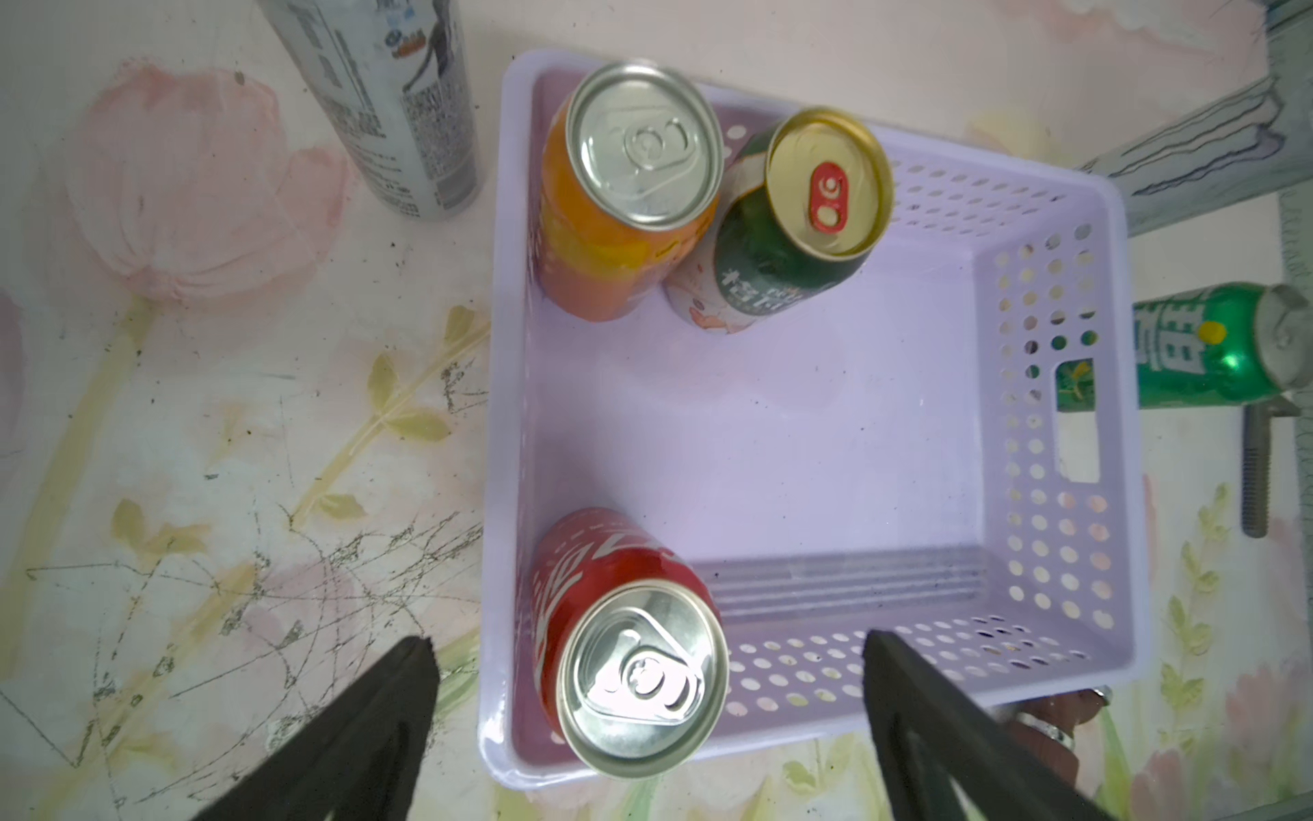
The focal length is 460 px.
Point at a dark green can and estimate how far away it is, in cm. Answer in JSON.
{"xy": [1192, 332], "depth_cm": 25.7}
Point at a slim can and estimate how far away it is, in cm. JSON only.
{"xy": [631, 654], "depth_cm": 14.1}
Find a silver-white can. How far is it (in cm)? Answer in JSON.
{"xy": [376, 53], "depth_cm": 13.4}
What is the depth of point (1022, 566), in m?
0.297
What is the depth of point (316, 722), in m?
0.070
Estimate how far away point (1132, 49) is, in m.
0.411
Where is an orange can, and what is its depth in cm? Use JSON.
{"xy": [636, 146], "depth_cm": 15.2}
